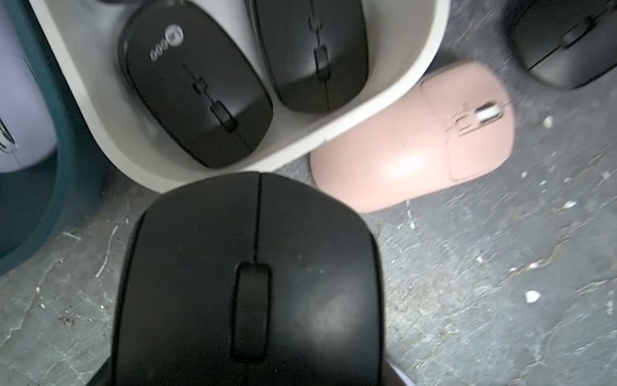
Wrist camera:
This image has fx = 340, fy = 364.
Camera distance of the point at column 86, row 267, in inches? 7.5 in
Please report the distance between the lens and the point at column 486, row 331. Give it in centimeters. 23.3 cm
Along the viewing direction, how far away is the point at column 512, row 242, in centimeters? 23.4 cm
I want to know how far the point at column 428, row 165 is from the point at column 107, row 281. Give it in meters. 0.192 m
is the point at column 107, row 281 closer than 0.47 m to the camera Yes
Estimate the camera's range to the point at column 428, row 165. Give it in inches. 7.4 in
